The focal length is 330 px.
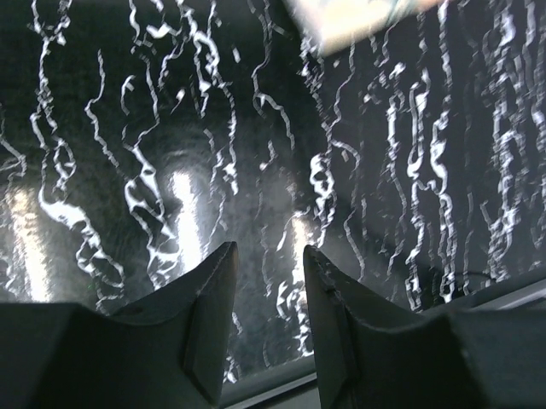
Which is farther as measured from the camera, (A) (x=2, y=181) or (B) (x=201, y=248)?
(B) (x=201, y=248)

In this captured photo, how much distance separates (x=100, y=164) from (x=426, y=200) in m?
0.347

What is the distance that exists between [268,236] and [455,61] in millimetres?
314

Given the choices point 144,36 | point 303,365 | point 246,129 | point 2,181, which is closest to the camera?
point 2,181

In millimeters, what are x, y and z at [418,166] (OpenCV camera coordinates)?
(167, -48, 385)

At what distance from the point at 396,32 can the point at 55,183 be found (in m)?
0.351

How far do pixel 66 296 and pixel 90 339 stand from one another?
24.5 centimetres

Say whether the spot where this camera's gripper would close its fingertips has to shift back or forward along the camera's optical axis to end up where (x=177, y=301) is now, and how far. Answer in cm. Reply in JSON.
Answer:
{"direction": "back", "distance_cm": 6.9}

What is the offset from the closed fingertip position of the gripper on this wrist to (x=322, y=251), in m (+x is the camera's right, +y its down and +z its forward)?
(0.051, 0.025, 0.187)

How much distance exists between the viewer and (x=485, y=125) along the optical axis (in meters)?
0.432

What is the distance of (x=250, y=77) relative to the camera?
28.4 centimetres

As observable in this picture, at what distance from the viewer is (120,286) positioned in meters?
0.255

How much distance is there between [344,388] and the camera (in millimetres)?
70

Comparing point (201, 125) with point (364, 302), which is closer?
point (364, 302)

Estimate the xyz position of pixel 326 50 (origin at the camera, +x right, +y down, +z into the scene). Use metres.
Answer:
(0.049, -0.150, 0.315)

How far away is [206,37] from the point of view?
0.265 metres

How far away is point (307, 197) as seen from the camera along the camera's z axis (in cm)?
32.2

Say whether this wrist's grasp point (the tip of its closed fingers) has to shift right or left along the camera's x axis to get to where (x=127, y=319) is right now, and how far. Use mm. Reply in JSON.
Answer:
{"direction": "left", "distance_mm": 16}

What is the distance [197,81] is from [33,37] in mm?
109

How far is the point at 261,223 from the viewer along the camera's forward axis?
0.303 m

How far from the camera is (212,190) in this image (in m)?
0.280

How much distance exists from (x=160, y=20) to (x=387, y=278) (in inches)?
13.26

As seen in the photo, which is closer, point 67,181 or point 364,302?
point 364,302

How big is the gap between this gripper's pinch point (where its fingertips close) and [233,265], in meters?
0.021

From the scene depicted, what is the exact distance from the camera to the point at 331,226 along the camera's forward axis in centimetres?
33.8

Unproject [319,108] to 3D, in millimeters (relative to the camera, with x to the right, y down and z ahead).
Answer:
(43, -95, 318)

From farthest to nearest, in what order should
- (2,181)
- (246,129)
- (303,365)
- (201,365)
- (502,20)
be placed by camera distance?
1. (502,20)
2. (303,365)
3. (246,129)
4. (2,181)
5. (201,365)
